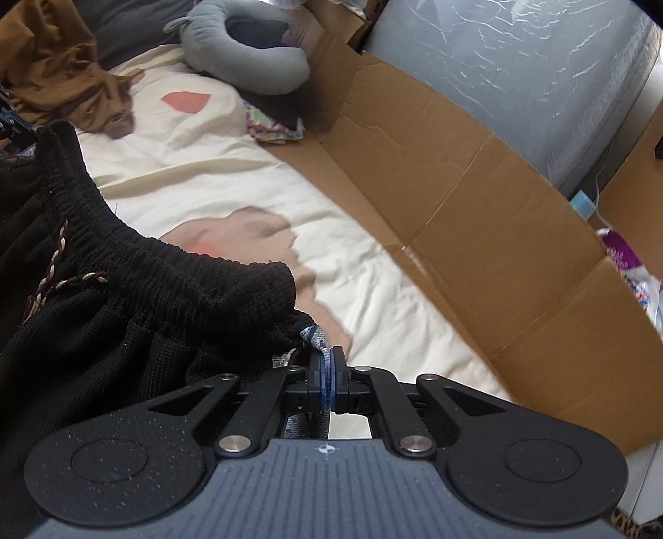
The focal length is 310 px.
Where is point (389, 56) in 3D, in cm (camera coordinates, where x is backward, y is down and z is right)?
(-44.7, -40.8, 11.4)

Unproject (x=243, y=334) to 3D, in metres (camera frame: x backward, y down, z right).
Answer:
(-0.141, 0.026, -0.040)

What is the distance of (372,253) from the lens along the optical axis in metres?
0.386

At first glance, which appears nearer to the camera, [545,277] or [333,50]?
[545,277]

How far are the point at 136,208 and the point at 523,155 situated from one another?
1.622ft

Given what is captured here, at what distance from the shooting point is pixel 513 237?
328mm

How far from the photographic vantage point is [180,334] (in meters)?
0.142

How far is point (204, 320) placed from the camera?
0.457 feet

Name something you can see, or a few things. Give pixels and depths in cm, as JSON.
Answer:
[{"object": "small patterned cloth", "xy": [273, 124], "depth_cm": 50.4}, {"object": "black shorts", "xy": [124, 315], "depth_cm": 14.0}]

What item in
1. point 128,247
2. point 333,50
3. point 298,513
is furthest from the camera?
point 333,50

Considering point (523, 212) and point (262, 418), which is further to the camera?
point (523, 212)

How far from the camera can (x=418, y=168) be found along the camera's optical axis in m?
0.433

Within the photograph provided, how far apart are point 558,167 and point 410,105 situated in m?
0.247

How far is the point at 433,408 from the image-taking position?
7.4cm

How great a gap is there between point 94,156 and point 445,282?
51.8cm

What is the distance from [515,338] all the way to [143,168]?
0.507 metres

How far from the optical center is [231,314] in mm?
139

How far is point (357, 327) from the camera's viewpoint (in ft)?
0.979
